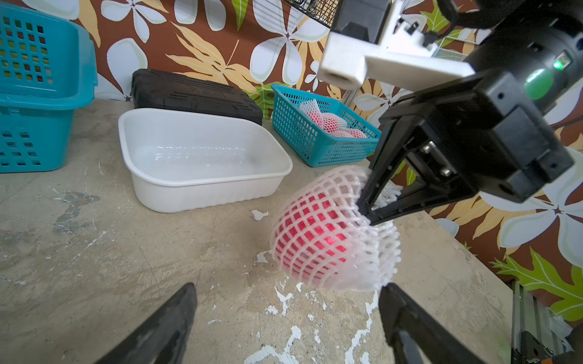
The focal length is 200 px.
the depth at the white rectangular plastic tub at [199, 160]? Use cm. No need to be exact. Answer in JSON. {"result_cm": 37}
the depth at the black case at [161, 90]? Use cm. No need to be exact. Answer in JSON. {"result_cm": 36}
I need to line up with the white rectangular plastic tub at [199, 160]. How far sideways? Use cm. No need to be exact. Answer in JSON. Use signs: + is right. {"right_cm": -16}
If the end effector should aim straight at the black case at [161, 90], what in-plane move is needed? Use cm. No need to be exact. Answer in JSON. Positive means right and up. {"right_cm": -23, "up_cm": 6}
